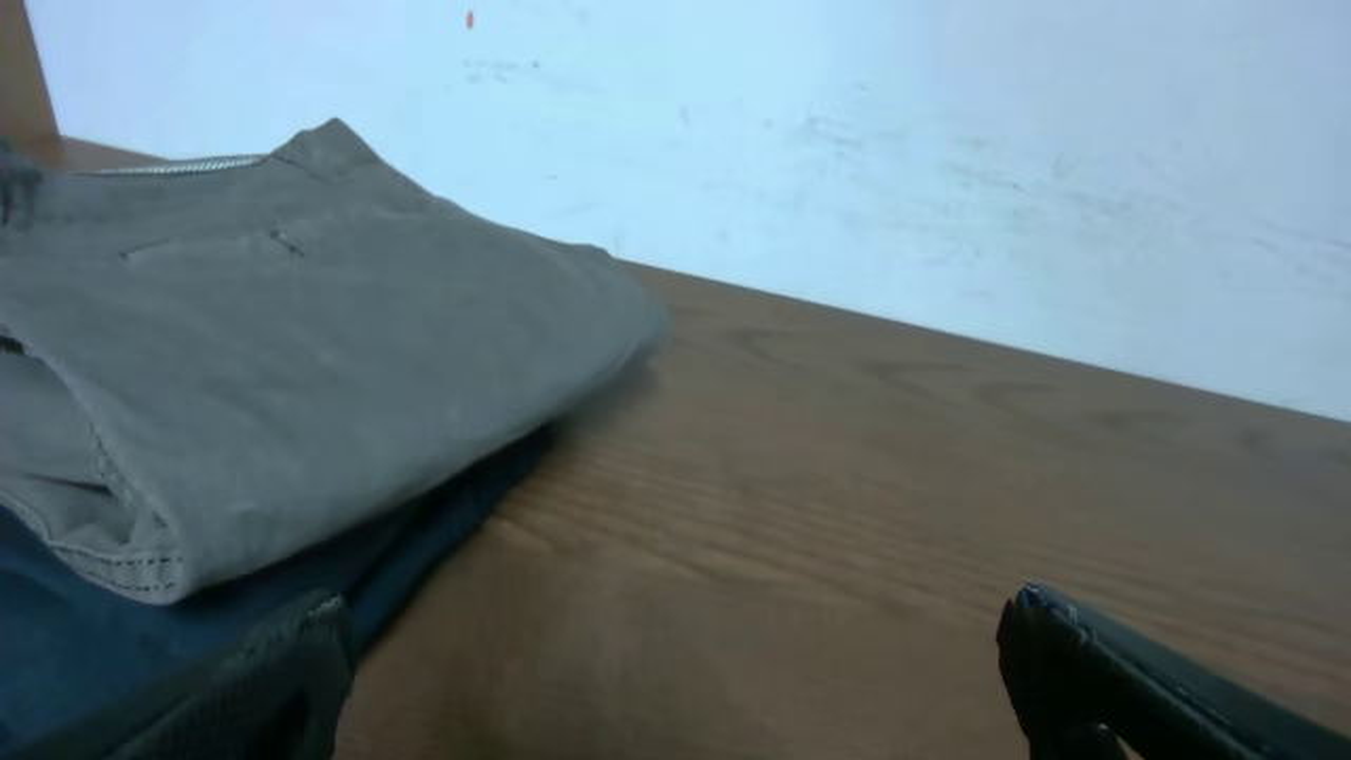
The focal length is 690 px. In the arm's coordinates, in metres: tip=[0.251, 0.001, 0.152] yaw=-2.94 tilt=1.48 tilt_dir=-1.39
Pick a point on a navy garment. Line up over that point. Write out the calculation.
Navy garment: pixel (91, 642)
Going straight down, the gripper lands: below the picture
Gap right in the picture: about -0.127 m
Gap up in the picture: about 0.045 m
Picture right, in the arm's axes = (cos(yaw), sin(yaw)) = (cos(-2.94), sin(-2.94)) = (-0.980, -0.200)
Picture up, in the arm's axes = (-sin(yaw), cos(yaw)) = (0.200, -0.980)
Move = gap right * picture right + gap up * picture up = -0.127 * (-0.980, -0.200) + 0.045 * (0.200, -0.980) = (0.133, -0.019) m
Target = tip + move = (0.251, 0.001) + (0.133, -0.019) = (0.384, -0.018) m
Distance to move = sqrt(0.133^2 + (-0.019)^2) = 0.134 m
Lined up already (within 0.02 m)? 0.134 >= 0.02, so no
